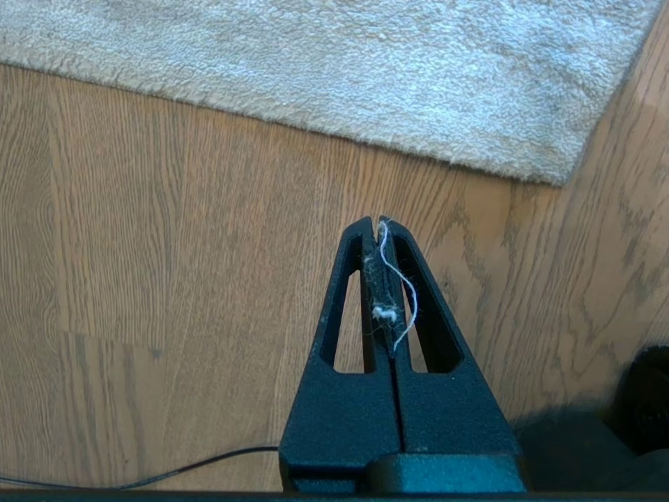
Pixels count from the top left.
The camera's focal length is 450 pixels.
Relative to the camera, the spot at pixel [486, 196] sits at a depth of 44 cm.
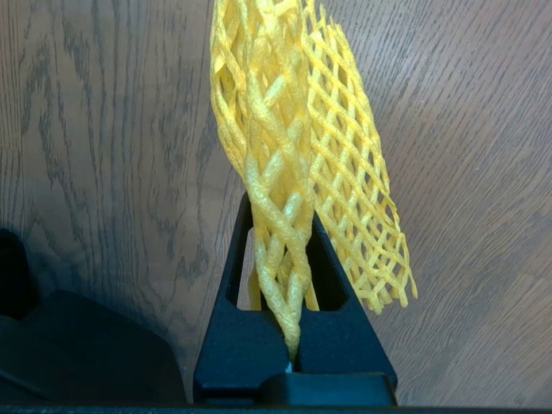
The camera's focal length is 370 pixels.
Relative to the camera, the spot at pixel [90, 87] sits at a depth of 38 cm.
